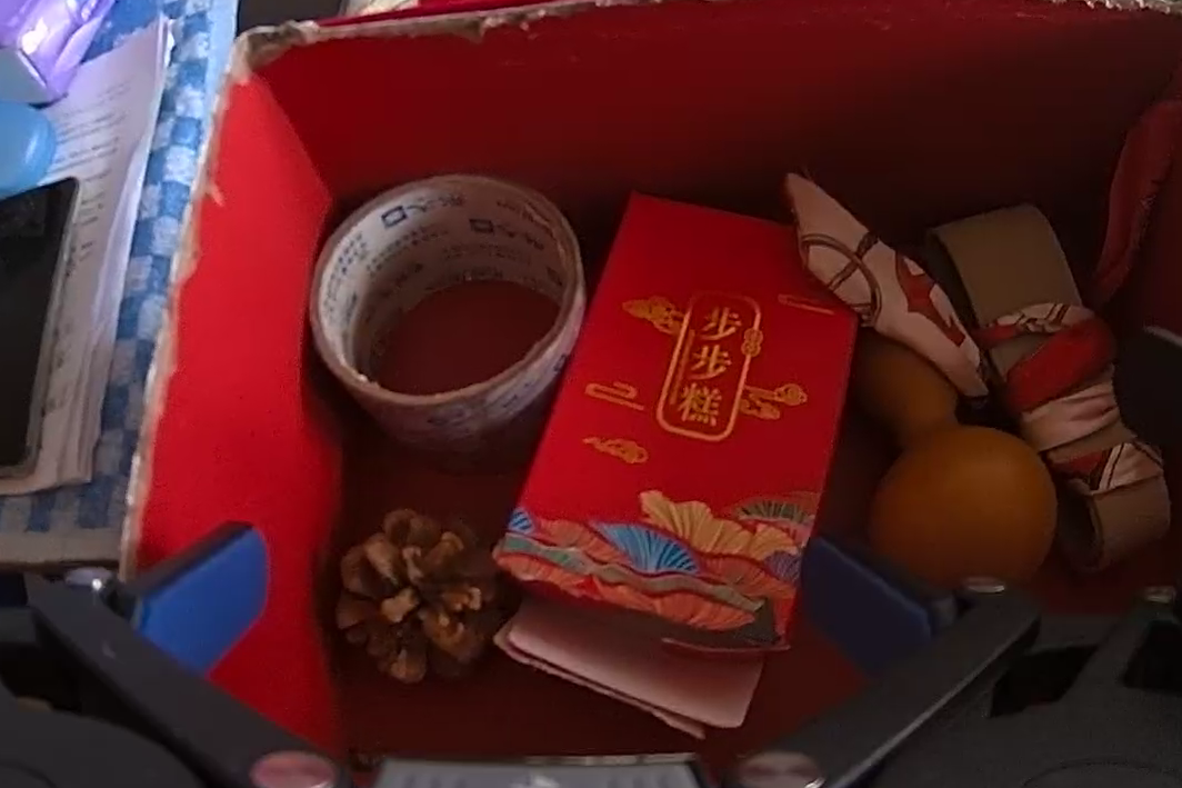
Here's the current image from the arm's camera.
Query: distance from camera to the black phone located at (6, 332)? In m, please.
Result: 0.345 m
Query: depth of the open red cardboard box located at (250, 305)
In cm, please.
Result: 20.7 cm
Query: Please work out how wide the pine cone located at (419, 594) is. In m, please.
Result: 0.047 m
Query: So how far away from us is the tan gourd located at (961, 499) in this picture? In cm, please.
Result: 20.4 cm
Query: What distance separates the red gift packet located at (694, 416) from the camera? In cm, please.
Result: 23.1 cm
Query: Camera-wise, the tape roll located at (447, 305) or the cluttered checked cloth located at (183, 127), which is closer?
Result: the tape roll
